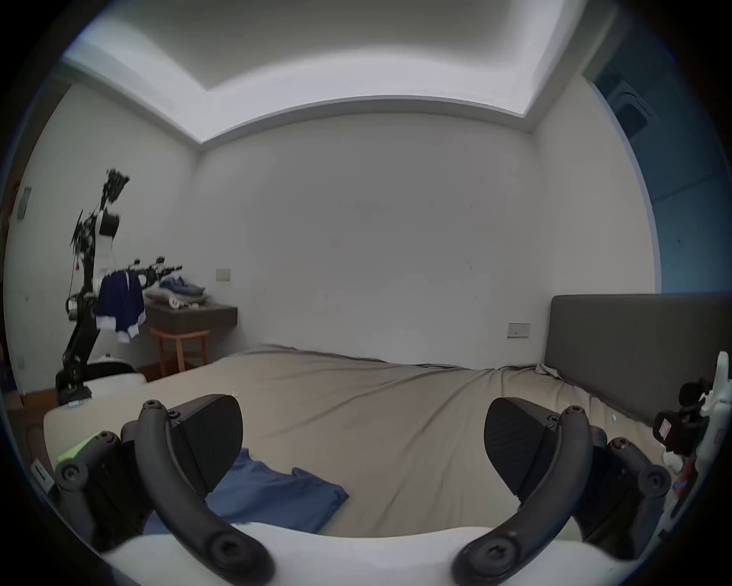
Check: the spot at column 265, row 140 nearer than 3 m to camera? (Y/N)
Y
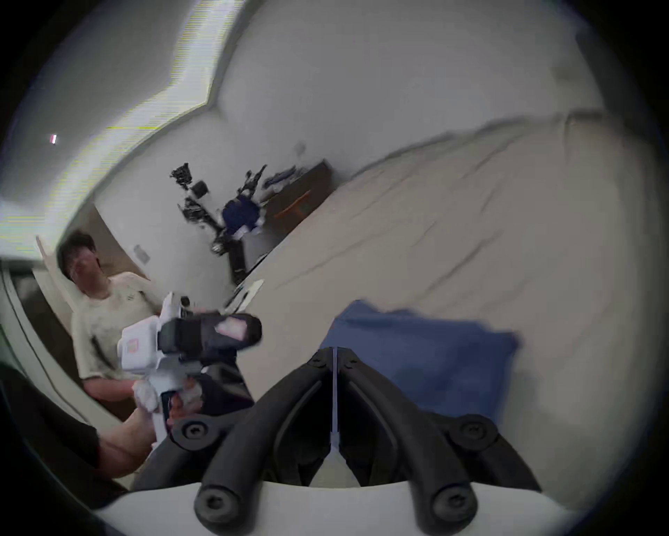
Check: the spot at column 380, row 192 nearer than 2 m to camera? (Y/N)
Y
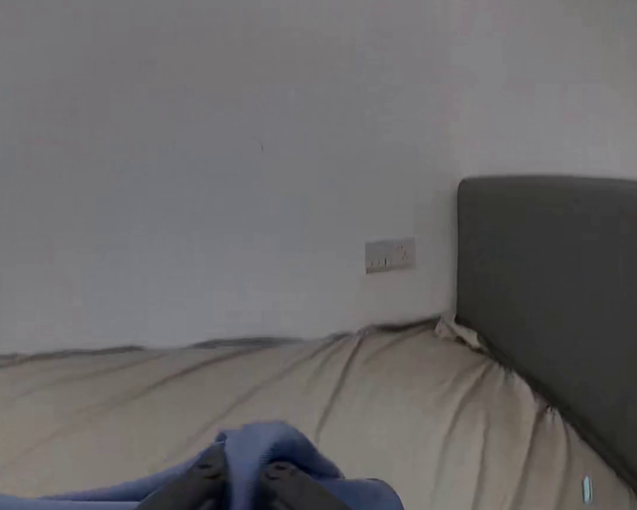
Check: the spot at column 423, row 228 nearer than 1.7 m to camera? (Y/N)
Y
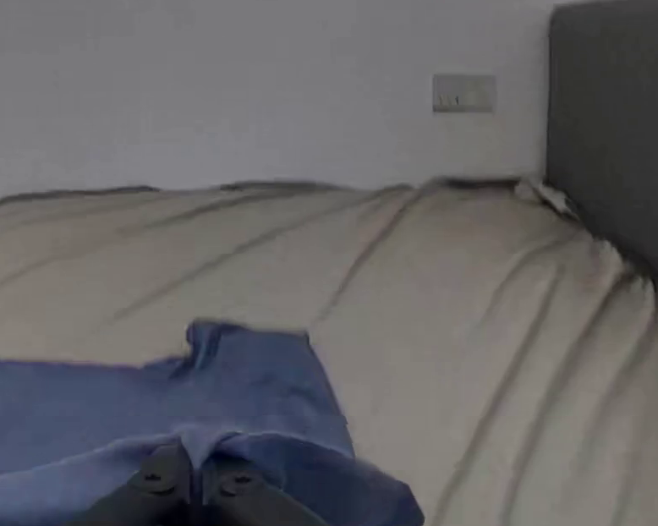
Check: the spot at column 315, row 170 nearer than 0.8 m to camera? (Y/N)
N
